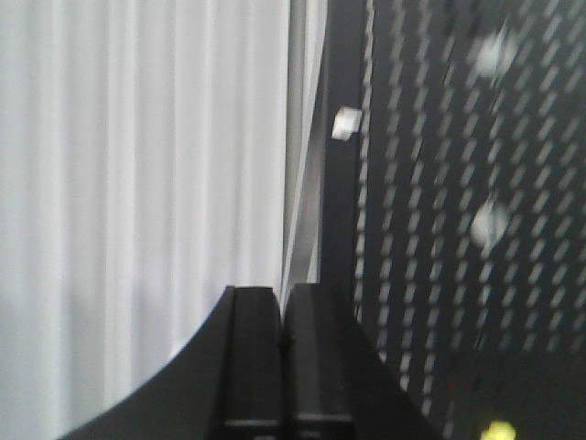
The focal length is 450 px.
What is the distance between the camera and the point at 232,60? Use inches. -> 36.0
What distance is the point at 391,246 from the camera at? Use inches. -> 11.3
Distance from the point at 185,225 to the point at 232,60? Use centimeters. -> 37.7
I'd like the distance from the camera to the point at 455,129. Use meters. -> 0.282
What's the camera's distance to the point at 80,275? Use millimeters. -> 1018
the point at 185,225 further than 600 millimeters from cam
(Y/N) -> Y
